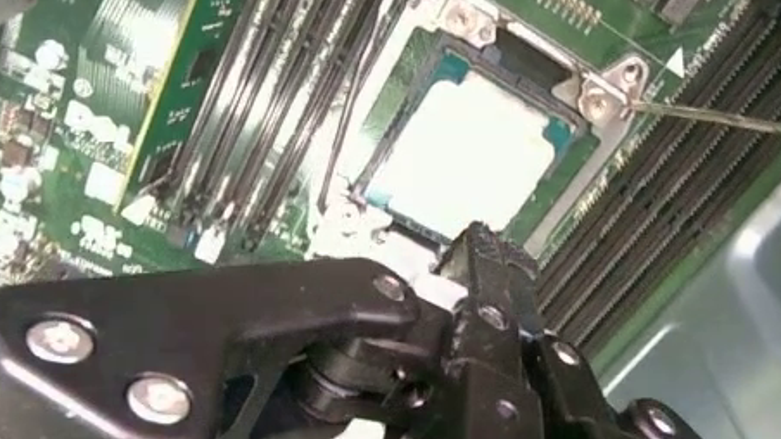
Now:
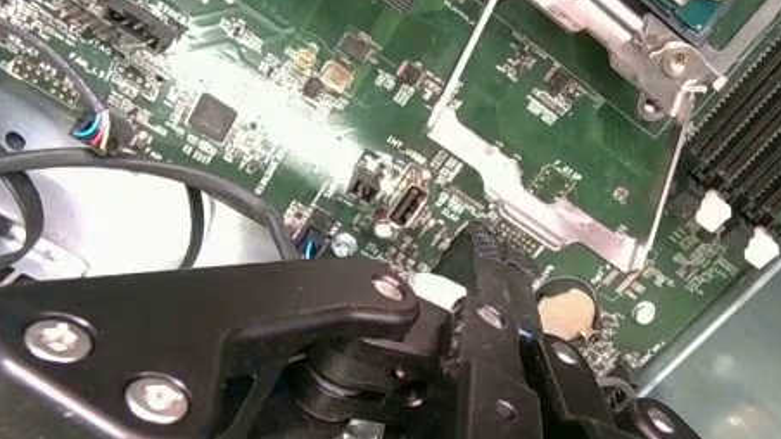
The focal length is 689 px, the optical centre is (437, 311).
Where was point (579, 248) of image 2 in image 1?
hidden
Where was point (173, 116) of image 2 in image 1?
hidden
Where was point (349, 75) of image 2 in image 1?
hidden
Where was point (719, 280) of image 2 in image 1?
hidden
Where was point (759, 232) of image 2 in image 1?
hidden
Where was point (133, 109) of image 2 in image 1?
hidden
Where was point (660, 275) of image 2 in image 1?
hidden
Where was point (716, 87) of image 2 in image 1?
hidden
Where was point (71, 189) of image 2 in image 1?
hidden
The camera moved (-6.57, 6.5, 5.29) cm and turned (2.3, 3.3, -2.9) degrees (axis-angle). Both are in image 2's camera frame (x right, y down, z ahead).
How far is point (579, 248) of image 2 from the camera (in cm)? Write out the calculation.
Same point in image 1: hidden, so can't triangulate
Estimated depth ≈ 21.7 cm
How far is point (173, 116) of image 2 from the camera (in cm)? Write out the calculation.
Same point in image 1: hidden, so can't triangulate
Estimated depth ≈ 19.3 cm
